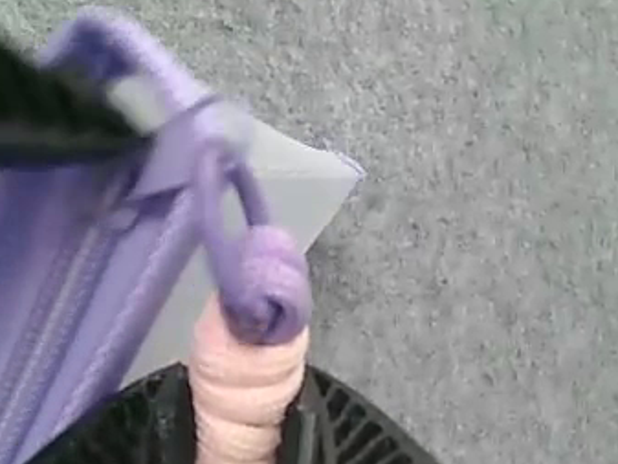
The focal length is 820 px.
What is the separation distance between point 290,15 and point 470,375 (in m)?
0.19

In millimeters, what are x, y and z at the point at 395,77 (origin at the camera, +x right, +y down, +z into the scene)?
(42, -75, 407)

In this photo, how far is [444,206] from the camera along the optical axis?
1.330 ft

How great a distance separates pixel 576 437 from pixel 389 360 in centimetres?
11.6

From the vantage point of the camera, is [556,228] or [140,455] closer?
[140,455]

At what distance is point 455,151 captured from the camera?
0.42 meters

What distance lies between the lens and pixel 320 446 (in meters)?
0.11

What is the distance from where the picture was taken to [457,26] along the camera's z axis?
1.425ft

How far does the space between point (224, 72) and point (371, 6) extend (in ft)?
0.30

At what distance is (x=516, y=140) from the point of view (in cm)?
43.8

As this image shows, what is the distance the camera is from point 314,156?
37.0 centimetres

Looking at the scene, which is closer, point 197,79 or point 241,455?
point 241,455

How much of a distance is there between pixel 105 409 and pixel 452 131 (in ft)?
1.07

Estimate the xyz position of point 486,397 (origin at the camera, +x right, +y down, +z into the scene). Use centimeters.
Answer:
(8.5, 7.9, 39.3)

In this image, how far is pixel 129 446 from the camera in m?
0.11

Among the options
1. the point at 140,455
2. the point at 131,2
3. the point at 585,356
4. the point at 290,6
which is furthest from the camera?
the point at 585,356

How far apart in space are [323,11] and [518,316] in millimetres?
177

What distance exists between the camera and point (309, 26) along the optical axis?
38.9 cm

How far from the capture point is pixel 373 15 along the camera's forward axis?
409 millimetres

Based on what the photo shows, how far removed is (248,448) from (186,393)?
1.2cm

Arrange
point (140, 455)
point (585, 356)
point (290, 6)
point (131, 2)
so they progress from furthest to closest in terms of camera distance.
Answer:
point (585, 356), point (290, 6), point (131, 2), point (140, 455)

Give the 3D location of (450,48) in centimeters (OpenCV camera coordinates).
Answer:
(7.3, -9.4, 42.9)

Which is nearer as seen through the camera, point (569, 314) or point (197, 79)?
point (197, 79)
